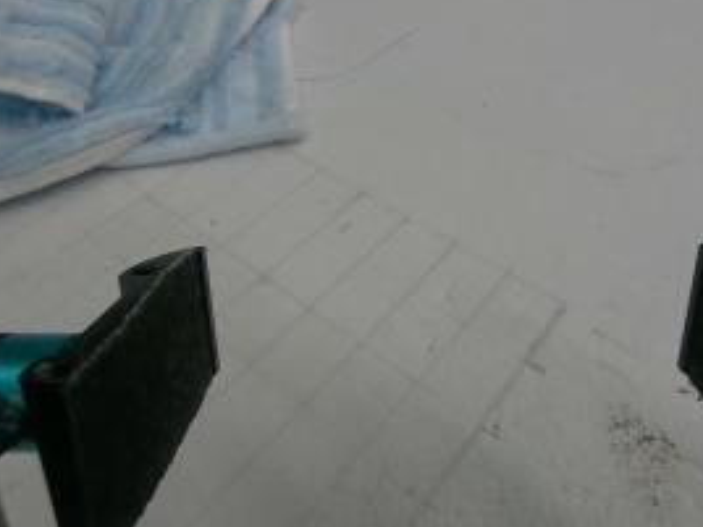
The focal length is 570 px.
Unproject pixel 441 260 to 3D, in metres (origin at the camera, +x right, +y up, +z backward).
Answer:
(0.029, 0.001, -0.180)

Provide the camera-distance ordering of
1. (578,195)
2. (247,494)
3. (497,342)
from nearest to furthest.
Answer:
(247,494) < (497,342) < (578,195)

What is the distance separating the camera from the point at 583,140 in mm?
216

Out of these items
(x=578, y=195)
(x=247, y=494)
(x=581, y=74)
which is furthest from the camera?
(x=581, y=74)

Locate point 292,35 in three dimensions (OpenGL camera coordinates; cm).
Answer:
(-2.8, 10.8, -27.0)

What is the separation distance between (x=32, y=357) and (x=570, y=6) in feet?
0.978

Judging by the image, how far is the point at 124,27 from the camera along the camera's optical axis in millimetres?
269

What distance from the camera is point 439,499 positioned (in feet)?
0.433

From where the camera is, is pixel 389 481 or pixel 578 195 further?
pixel 578 195

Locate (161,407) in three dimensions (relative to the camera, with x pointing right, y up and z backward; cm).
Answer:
(-2.7, -2.0, -8.2)

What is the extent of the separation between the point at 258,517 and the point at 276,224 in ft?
0.303

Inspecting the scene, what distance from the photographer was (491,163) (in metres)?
0.208

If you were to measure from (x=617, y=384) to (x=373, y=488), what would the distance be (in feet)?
0.233

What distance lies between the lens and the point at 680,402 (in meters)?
0.145

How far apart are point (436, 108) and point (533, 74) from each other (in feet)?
0.172

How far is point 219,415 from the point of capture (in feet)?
0.488

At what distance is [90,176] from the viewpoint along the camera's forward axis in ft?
0.686

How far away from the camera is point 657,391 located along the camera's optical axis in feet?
0.482

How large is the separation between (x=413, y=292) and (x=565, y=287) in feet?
0.154

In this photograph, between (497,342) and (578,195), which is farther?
(578,195)

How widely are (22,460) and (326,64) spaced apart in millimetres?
189

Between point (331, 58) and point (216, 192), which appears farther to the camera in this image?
point (331, 58)

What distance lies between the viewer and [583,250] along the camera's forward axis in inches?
7.09
